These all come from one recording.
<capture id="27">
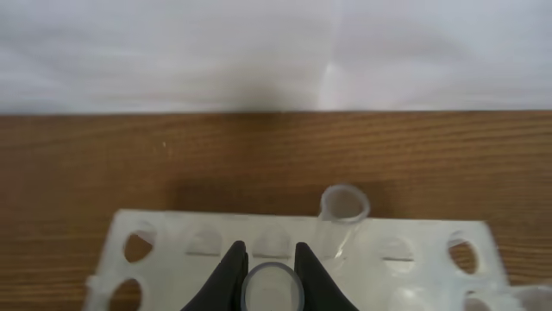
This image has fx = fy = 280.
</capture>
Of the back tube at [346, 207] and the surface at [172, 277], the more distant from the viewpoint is the back tube at [346, 207].
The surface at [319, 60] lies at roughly 23cm from the camera.
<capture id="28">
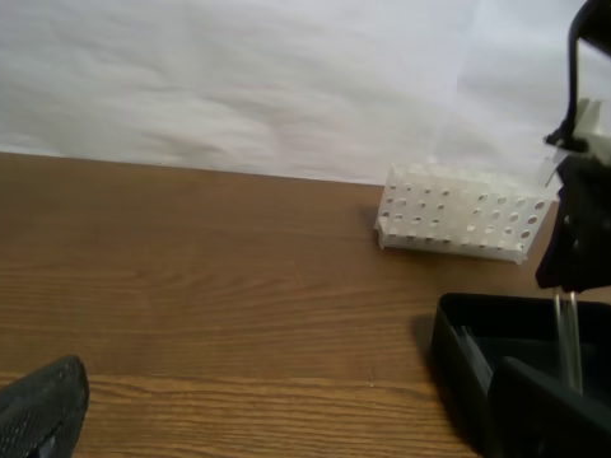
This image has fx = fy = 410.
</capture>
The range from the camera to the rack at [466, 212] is 49cm.
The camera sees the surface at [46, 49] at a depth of 52cm.
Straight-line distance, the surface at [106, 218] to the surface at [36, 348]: 20cm.
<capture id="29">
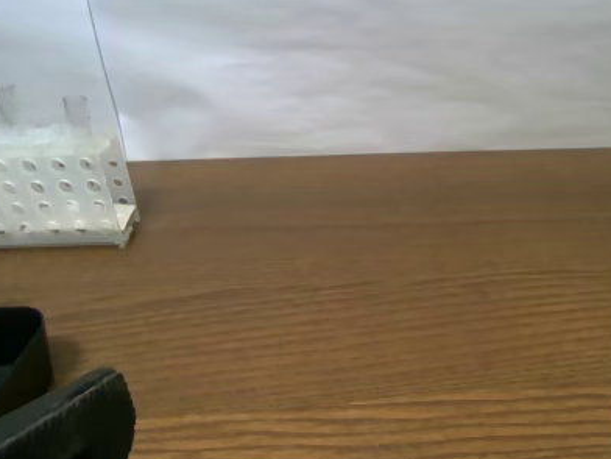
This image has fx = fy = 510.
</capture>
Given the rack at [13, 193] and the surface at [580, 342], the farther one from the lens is the rack at [13, 193].
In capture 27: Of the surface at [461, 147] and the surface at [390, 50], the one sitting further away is the surface at [461, 147].
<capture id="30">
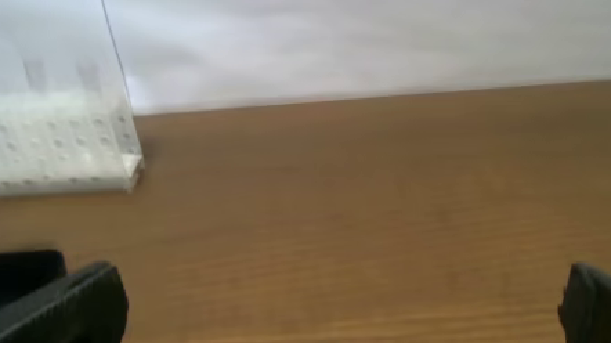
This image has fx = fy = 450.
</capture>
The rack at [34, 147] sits 45cm from the camera.
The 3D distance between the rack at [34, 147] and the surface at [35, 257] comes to 16cm.
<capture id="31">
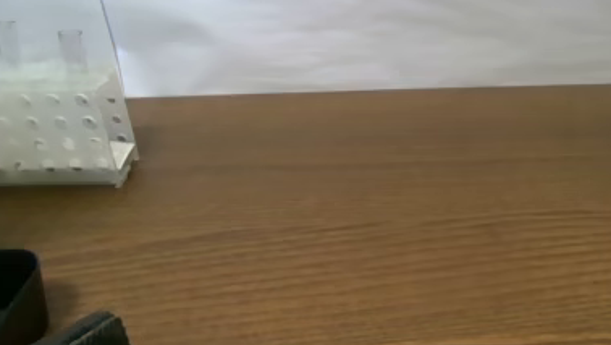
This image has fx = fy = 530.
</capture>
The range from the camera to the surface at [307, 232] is 41cm.
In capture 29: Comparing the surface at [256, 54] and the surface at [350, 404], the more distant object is the surface at [256, 54].
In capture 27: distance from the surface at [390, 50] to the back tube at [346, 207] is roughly 13cm
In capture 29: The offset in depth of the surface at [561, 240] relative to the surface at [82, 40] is -13cm.
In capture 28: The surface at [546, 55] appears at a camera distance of 59cm.
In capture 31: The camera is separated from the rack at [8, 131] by 46cm.
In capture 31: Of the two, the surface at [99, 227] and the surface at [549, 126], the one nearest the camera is the surface at [99, 227].
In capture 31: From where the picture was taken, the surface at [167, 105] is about 62cm away.
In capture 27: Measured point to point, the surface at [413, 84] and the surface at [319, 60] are 10cm apart.
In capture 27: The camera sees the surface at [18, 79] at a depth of 25cm.
